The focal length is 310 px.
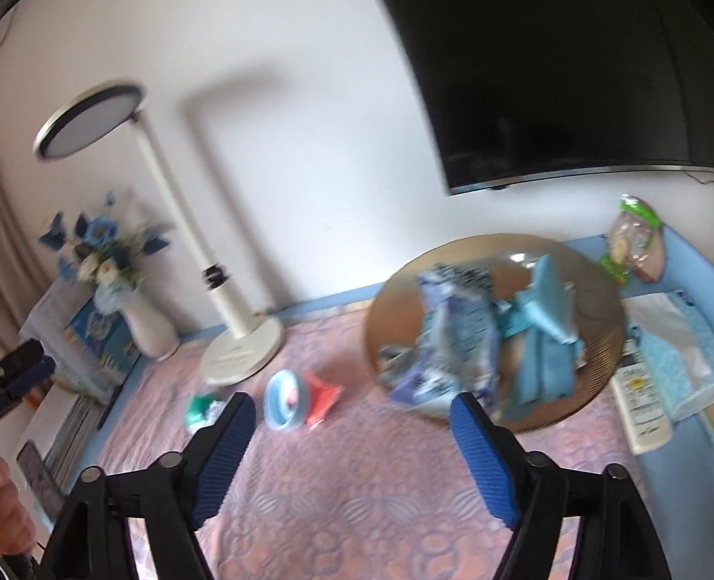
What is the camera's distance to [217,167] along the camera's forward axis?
420 millimetres

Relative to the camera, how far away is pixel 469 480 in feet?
0.692

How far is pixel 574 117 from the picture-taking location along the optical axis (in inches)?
9.81

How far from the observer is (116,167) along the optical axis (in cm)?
40.6

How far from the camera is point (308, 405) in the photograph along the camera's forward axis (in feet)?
1.034

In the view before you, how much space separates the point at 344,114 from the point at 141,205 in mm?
397

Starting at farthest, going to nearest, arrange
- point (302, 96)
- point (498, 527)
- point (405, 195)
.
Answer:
point (405, 195)
point (302, 96)
point (498, 527)

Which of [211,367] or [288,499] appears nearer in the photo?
[288,499]

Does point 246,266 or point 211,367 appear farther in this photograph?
point 246,266

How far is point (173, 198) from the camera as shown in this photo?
38.0 centimetres

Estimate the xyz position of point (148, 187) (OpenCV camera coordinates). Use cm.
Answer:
(-37.0, -19.3, 43.5)

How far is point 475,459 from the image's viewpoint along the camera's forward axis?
0.081 m

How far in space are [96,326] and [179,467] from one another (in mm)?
739

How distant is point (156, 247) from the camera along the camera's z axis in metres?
0.492

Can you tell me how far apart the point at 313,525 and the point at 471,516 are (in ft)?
0.468

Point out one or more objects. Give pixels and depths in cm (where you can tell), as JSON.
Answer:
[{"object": "brown bowl", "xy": [601, 302], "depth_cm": 23.2}, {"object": "tissue box", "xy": [685, 356]}, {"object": "remote", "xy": [645, 406]}]

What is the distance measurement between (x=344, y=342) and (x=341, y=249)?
0.165 metres

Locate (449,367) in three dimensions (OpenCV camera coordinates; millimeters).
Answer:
(71, 58, 223)
